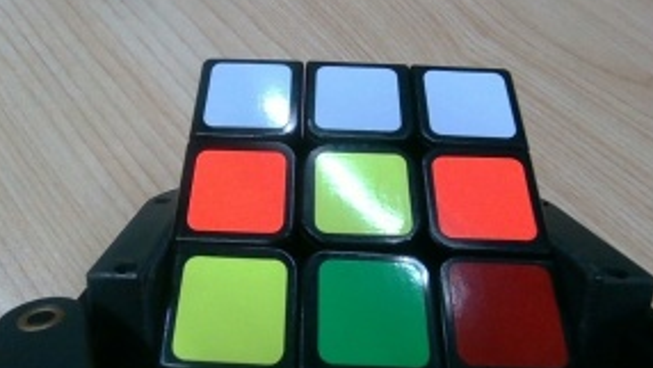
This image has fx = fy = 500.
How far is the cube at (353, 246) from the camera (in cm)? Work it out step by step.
True size ≈ 5.0 cm
Edges: (177, 242), (551, 251)
Apparent size = sqrt((551 - 177)^2 + (251 - 242)^2) = 374 px
Depth = focal length * true size / apparent size = 500 * 5.0 / 374 = 6.7 cm
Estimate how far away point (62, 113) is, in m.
0.154
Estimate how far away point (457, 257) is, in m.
0.065
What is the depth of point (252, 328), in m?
0.061
